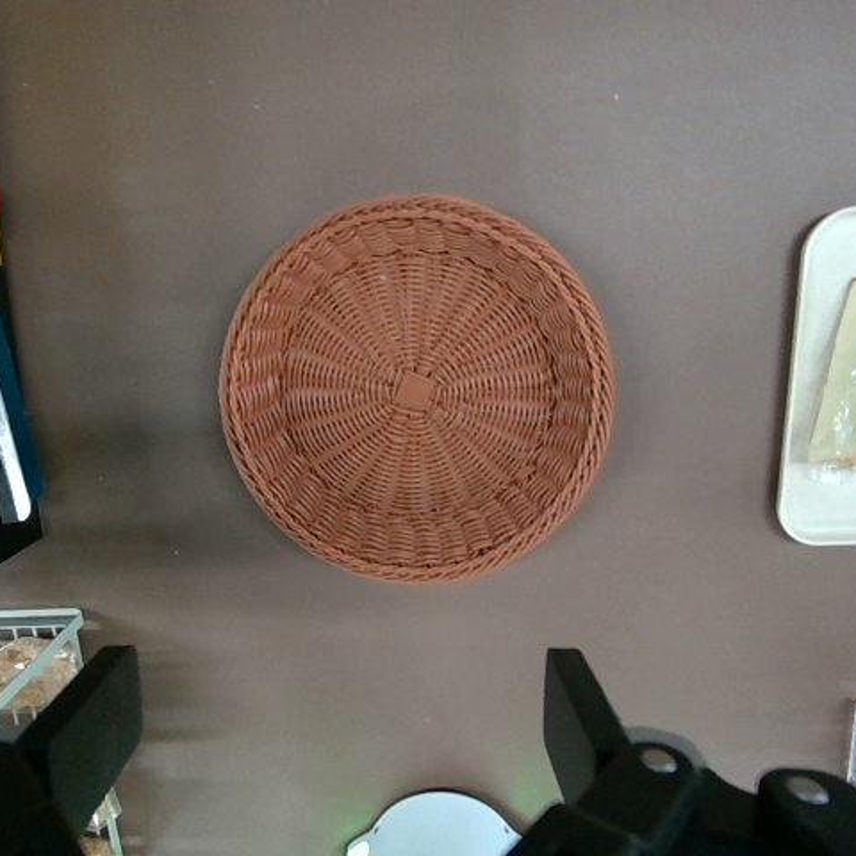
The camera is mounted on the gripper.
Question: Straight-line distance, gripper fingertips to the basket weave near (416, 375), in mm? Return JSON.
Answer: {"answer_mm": 398}

